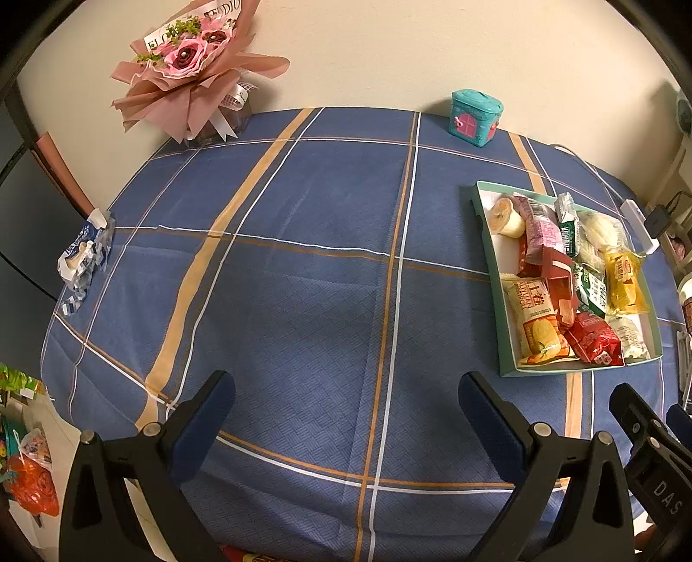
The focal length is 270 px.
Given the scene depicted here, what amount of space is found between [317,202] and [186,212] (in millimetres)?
211

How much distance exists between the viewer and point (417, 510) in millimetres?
156

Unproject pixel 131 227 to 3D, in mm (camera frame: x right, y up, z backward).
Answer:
(-385, 125, -351)

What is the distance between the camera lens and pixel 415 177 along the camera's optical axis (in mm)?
326

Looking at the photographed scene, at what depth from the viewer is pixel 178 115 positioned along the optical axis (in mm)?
306

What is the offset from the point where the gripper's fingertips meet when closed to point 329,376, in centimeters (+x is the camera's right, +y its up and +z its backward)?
(-1.3, -3.3, -8.8)

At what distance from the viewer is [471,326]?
0.23 m

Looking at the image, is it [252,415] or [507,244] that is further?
[507,244]

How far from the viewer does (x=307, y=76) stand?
406mm

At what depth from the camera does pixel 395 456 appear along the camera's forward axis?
0.596 feet

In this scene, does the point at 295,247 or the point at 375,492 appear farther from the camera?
the point at 295,247

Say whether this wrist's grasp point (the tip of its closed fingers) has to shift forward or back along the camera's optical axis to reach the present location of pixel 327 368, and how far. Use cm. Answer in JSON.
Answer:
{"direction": "forward", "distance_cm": 9.1}

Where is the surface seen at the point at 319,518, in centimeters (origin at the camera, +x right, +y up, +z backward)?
(-2.0, -18.0, -15.9)

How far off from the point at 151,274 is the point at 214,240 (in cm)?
10.7

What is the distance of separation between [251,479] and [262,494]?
0.02 m

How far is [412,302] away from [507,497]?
0.691 feet

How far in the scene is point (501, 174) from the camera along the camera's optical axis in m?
0.32

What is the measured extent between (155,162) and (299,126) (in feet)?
1.24

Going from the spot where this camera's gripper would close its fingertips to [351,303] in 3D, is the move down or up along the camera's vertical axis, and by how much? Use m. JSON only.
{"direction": "up", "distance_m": 0.028}

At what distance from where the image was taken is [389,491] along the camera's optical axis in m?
0.17

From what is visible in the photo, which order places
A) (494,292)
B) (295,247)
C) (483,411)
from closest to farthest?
(483,411) → (494,292) → (295,247)

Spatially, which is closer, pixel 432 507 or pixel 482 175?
pixel 432 507

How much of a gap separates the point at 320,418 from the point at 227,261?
0.661 feet

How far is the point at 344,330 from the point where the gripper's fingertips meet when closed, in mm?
106

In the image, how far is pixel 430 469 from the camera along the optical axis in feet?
0.57

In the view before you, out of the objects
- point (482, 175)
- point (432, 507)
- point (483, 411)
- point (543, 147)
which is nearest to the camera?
point (483, 411)

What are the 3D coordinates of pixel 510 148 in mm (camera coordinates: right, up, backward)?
(307, 273, -363)
